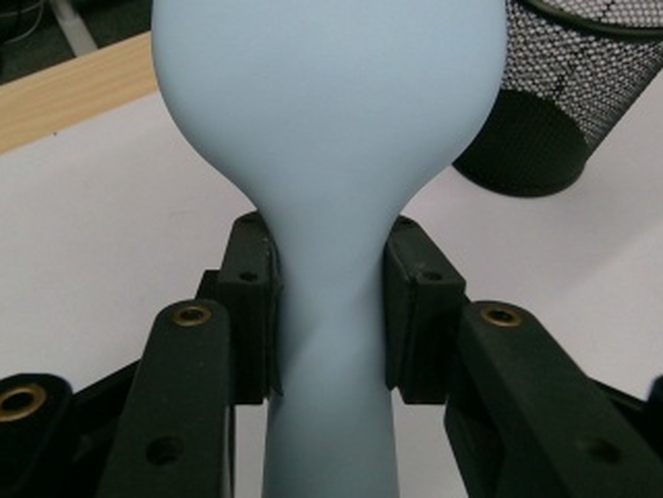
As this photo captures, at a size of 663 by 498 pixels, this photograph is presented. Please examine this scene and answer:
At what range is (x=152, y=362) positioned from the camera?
0.061 meters

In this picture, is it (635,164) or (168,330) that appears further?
(635,164)

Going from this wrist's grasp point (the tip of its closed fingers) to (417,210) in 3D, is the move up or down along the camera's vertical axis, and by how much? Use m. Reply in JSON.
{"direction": "up", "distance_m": 0.023}

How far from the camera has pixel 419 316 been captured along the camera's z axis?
8.3cm

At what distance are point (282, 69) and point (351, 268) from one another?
42 millimetres

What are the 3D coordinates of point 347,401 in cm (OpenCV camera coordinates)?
(0.3, 3.1, 9.2)

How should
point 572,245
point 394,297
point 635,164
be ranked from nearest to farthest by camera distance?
point 394,297 → point 572,245 → point 635,164

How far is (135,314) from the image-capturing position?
0.204 metres

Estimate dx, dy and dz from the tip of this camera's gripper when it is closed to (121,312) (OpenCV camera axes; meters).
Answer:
(-0.100, 0.028, 0.093)

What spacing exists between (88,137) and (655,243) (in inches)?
12.67

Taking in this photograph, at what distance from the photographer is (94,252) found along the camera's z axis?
8.69 inches

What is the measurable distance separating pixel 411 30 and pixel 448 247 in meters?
0.167

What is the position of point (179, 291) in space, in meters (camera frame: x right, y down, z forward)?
(-0.074, 0.021, 0.212)

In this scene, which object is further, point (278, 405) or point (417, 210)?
point (417, 210)

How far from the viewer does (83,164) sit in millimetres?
251

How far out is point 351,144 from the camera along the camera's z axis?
0.084 meters

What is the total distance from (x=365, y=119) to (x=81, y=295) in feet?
0.604

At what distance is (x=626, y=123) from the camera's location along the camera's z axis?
29.2 centimetres

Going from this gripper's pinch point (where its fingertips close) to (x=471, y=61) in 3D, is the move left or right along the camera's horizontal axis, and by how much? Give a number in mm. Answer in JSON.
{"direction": "right", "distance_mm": 25}

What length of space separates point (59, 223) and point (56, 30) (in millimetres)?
1506

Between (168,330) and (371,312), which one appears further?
(371,312)

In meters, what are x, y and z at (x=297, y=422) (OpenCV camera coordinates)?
(-0.007, 0.035, 0.091)

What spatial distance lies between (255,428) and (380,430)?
10.4 cm

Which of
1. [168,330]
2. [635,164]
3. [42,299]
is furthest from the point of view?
[635,164]

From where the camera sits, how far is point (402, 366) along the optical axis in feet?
0.288

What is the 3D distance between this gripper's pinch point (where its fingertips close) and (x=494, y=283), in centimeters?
13.9

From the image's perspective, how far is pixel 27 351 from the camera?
19.1 centimetres
